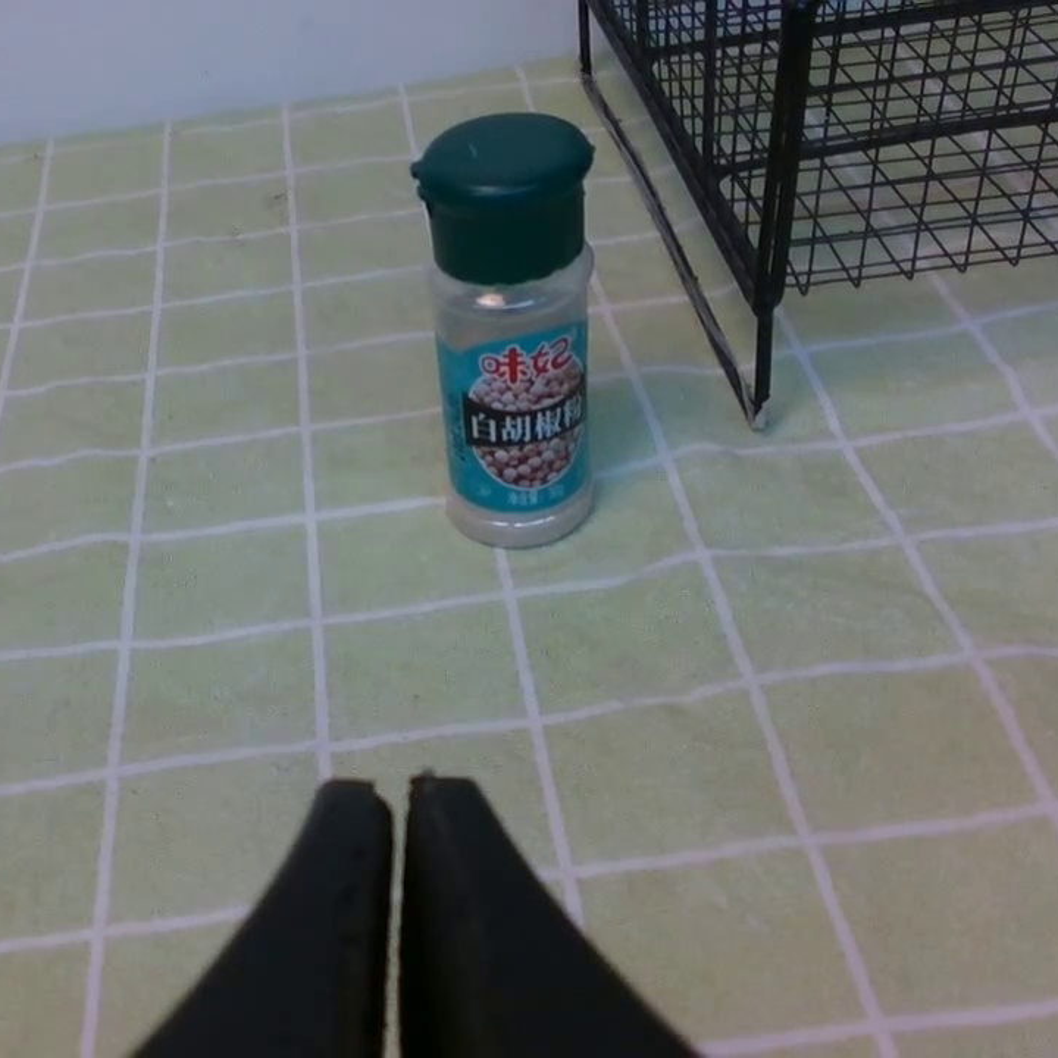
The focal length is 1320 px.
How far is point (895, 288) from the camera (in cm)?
40.2
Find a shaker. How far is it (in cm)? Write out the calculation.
Pixel: (513, 331)
Endpoints: (499, 547), (502, 113)
Apparent span = √((502 - 499)² + (547 - 113)²) = 434 px
Actual span ≈ 10.6 cm
Depth = focal length × actual span / apparent span = 1320 × 10.6 / 434 = 32.2 cm
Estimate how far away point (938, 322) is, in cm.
38.6
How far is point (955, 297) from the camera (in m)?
0.40
